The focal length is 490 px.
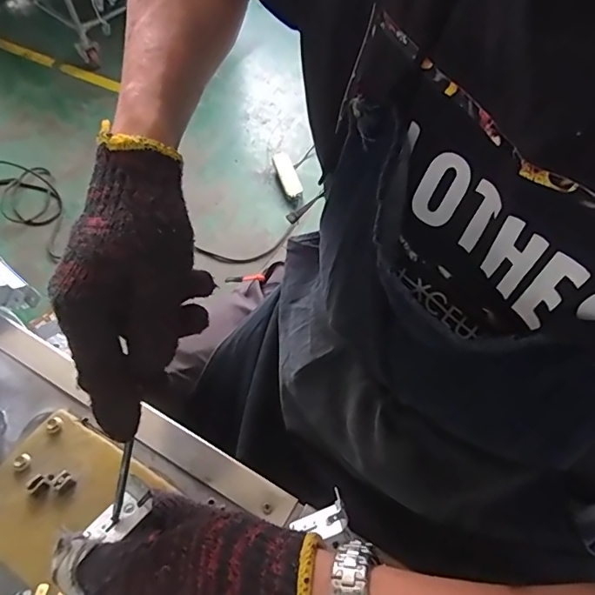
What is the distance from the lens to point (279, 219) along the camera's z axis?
1459 millimetres

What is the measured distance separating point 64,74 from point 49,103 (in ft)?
0.653

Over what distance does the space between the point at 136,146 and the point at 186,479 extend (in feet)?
0.779

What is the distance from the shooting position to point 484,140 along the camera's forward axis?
0.690 ft

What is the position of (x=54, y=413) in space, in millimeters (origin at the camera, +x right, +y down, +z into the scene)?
(-194, 93, 388)

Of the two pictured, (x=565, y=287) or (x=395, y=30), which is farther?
(x=395, y=30)

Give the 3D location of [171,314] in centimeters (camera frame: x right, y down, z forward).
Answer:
(-7.1, 1.0, 27.5)

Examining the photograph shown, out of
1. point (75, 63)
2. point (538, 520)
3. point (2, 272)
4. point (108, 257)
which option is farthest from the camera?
point (75, 63)

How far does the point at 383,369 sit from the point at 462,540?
15.9 cm

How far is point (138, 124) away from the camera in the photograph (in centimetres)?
27.0

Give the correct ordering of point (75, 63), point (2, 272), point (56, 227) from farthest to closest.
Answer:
point (75, 63)
point (56, 227)
point (2, 272)

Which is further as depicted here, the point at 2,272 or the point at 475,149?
the point at 2,272

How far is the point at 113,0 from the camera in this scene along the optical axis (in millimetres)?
1633

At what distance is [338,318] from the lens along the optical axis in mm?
336

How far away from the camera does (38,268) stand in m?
1.395

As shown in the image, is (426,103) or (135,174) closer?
(426,103)

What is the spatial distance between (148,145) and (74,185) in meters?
1.434

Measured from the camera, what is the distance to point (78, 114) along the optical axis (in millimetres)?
1680

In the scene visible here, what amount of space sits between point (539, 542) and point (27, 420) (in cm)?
40.3

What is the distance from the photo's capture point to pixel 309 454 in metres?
0.442

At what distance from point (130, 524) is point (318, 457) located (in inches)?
7.69

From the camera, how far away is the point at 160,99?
0.284m

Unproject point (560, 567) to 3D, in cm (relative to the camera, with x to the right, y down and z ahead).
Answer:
(18.9, 19.4, 34.9)
